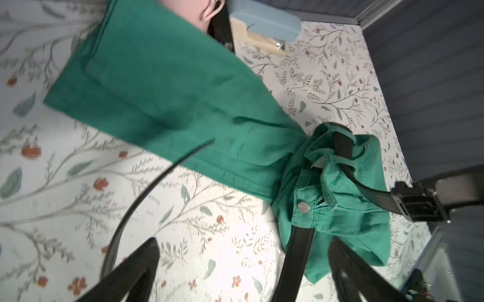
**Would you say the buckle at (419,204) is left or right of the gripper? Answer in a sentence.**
From the hand's current position, the buckle at (419,204) is to the right.

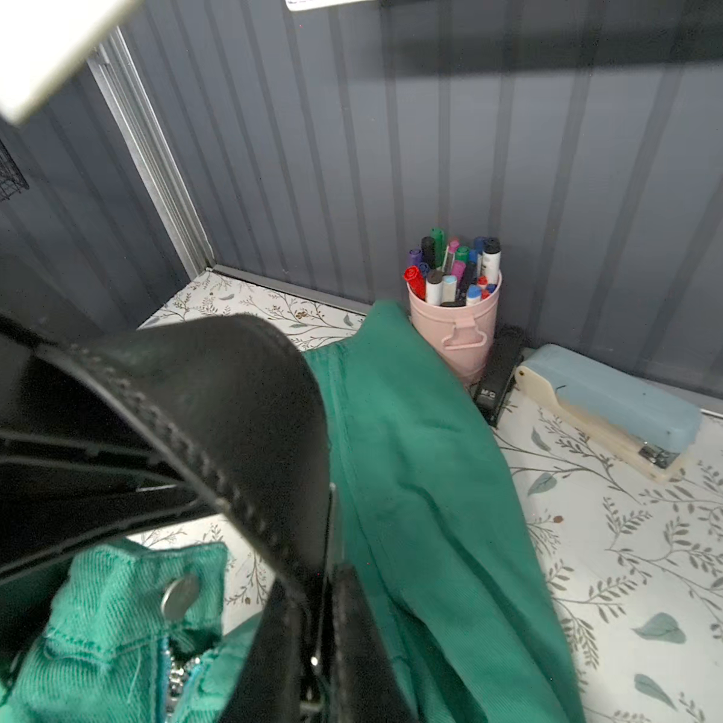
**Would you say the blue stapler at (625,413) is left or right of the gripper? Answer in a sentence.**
From the hand's current position, the blue stapler at (625,413) is to the right.

